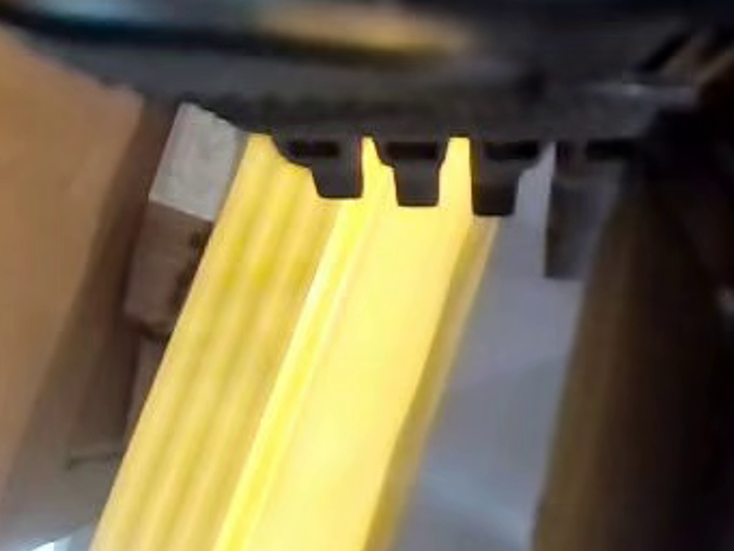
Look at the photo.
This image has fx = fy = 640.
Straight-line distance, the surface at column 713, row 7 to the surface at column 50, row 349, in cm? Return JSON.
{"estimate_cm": 53.5}
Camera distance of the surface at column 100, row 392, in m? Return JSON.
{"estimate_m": 0.551}
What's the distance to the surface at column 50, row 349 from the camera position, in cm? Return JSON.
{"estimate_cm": 50.6}
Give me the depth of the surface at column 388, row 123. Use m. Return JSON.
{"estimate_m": 0.085}
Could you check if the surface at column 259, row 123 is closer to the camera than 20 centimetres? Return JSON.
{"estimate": true}
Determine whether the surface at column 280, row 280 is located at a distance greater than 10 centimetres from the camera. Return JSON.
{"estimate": true}
